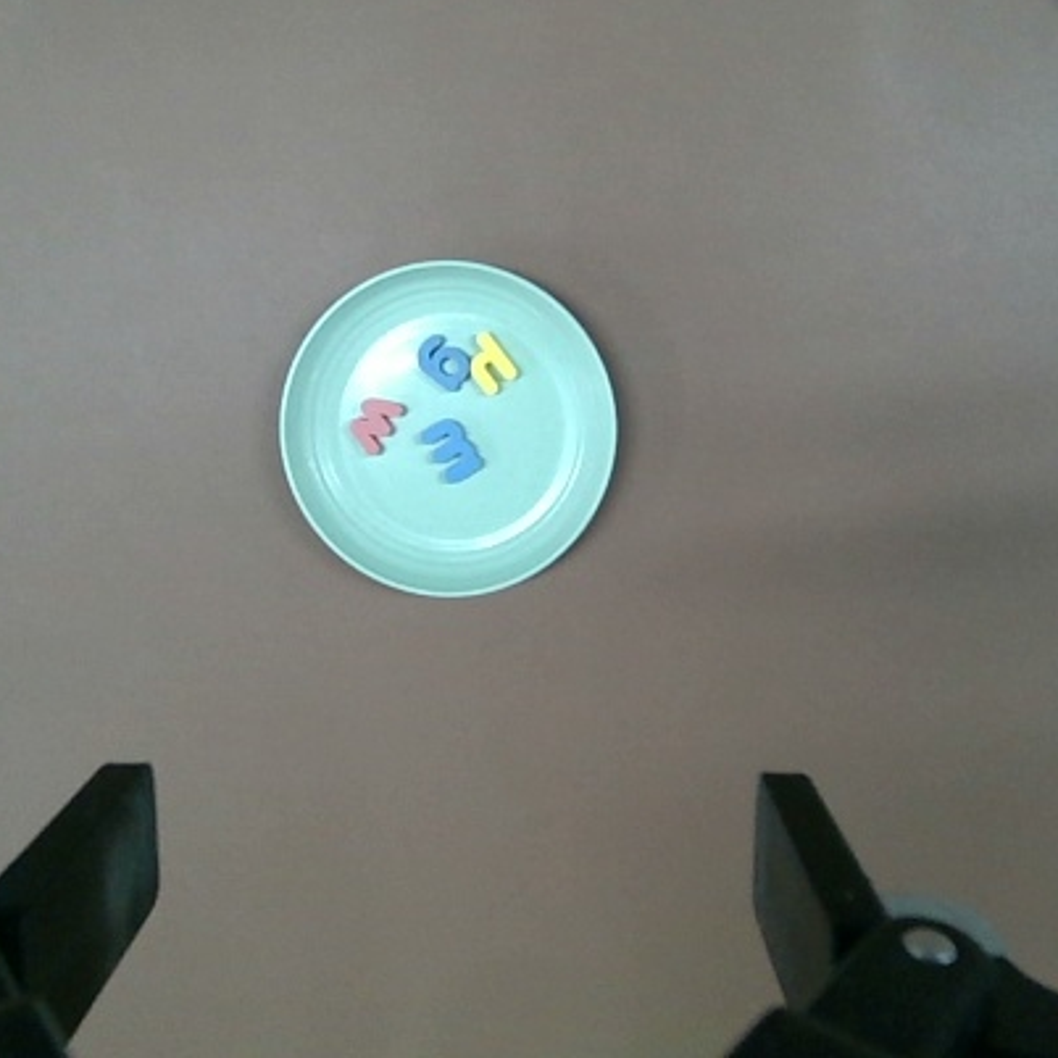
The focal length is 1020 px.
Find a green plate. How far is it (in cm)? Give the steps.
Pixel: (456, 493)
Edges: (447, 261), (447, 596)
Span in the image = 596 - 261 = 335 px
Physical span: about 19.9 cm
Distance from the camera = focal length * physical span / span in the image = 1020 * 19.9 / 335 = 60.6 cm
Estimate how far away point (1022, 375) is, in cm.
61.9
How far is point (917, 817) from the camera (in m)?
0.645
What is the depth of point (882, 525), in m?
0.629
